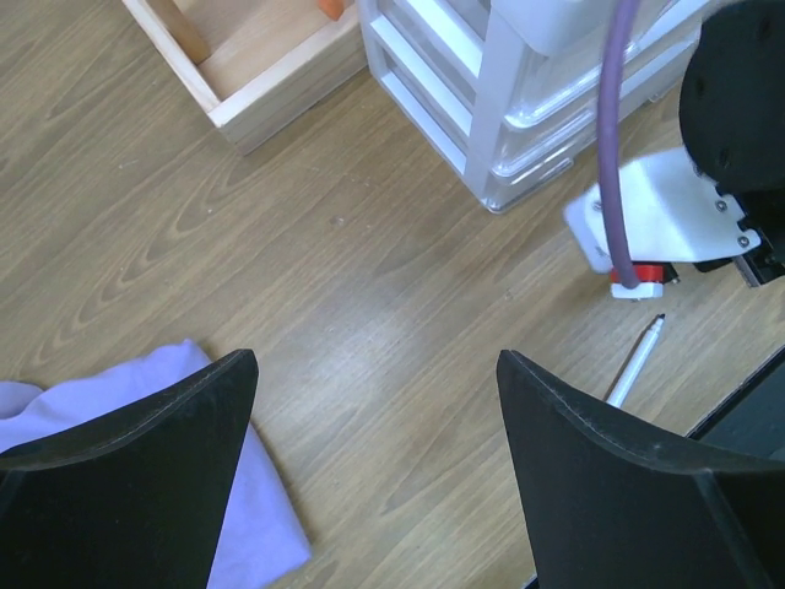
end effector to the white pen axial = 12.2 cm.
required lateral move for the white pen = Right.
